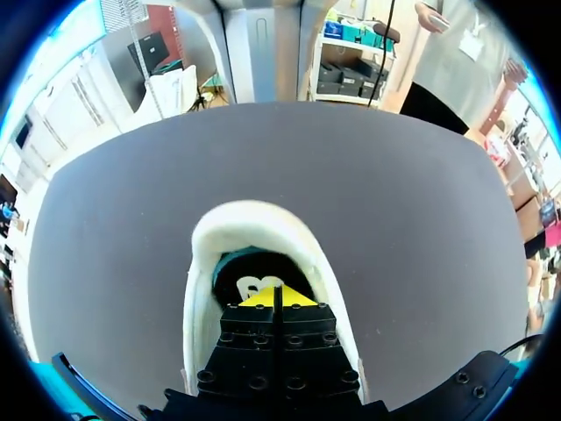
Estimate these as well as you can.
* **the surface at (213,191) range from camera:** 21.1 centimeters
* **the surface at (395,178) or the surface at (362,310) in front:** The surface at (362,310)
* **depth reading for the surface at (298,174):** 22.1 centimeters
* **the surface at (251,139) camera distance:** 25.1 centimeters
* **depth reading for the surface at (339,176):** 21.9 centimeters
